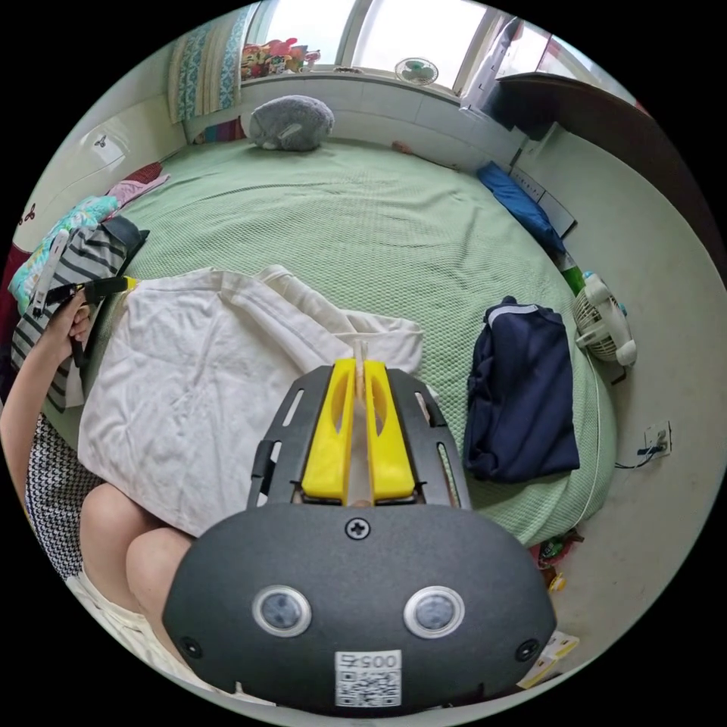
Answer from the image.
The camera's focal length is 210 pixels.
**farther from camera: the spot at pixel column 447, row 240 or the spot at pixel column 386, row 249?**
The spot at pixel column 447, row 240 is farther.

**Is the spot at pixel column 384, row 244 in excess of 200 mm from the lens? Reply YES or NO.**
YES

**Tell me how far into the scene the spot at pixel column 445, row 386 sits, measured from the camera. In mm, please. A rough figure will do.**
Maybe 294 mm.

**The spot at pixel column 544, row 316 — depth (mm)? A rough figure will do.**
Somewhere near 332 mm.

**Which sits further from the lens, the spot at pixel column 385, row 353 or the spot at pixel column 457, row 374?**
Farther: the spot at pixel column 457, row 374

